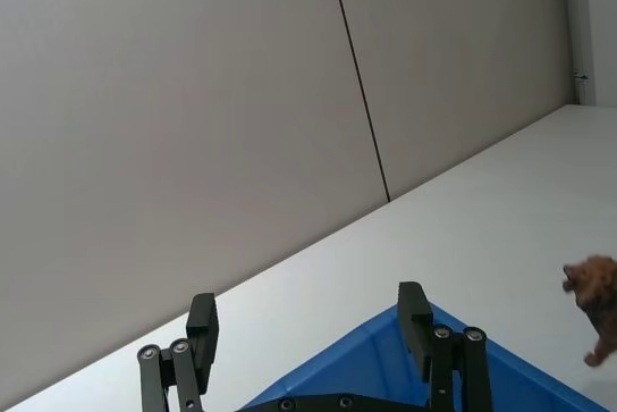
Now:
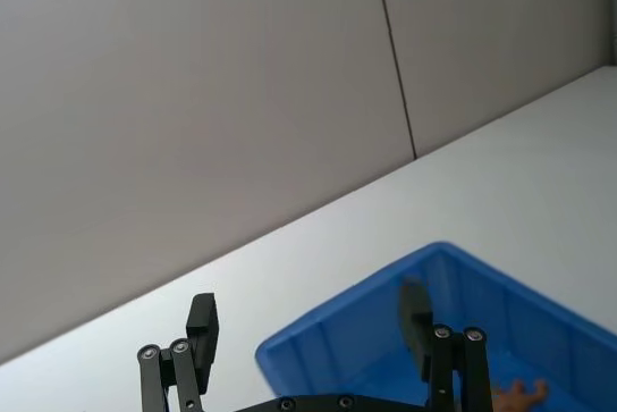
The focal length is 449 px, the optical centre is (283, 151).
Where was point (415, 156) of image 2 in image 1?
[389, 198]
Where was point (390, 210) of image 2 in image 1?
[365, 257]
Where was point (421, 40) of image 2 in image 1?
[391, 83]
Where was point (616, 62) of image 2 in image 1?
[579, 101]
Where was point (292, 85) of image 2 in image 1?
[262, 131]
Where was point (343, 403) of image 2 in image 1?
on the gripper
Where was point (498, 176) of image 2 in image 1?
[472, 219]
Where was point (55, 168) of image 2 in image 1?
[12, 224]
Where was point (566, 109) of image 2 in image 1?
[534, 148]
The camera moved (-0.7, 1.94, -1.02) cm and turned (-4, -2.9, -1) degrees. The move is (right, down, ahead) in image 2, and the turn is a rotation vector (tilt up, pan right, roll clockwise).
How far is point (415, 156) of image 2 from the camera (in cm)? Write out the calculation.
In image 1: (389, 198)
Lens distortion: small
With the camera's turn undone = (389, 198) rotated by (4, 2.9, 1) degrees = (412, 169)
Disparity in y = 169 − 156 = 13 px
Pixels from centre = 169 − 151 = 18 px
Depth = (focal length × move down − pixels from centre × move ahead) ÷ disparity = (449 × 1.94 − 18 × (-1.02)) ÷ 13 = (871.06 − (-18.36)) ÷ 13 = 889.42 ÷ 13 = 68.4 cm
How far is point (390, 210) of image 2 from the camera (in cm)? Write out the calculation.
In image 1: (365, 257)
Lens distortion: small
With the camera's turn undone = (365, 257) rotated by (4, 2.9, 1) degrees = (386, 227)
Disparity in y = 227 − 210 = 17 px
Pixels from centre = 227 − 151 = 76 px
Depth = (focal length × move down − pixels from centre × move ahead) ÷ disparity = (449 × 1.94 − 76 × (-1.02)) ÷ 17 = (871.06 − (-77.52)) ÷ 17 = 948.58 ÷ 17 = 55.8 cm
